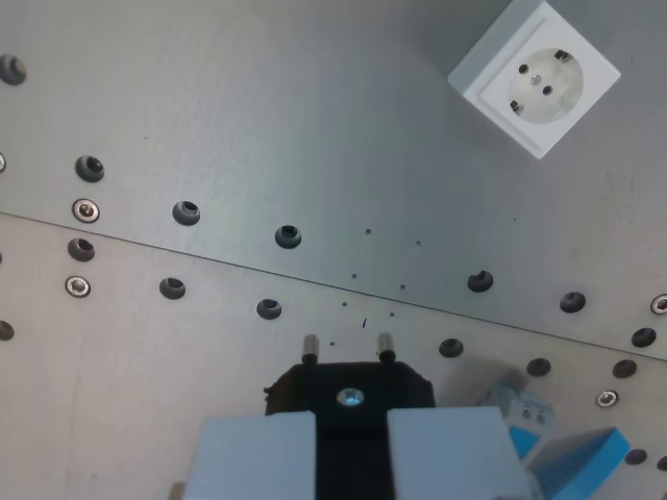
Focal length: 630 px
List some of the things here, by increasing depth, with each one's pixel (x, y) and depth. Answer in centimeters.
1. white power socket: [532, 73]; 34.9 cm
2. blue plastic part: [523, 441]; 46.4 cm
3. blue plastic part: [576, 475]; 50.7 cm

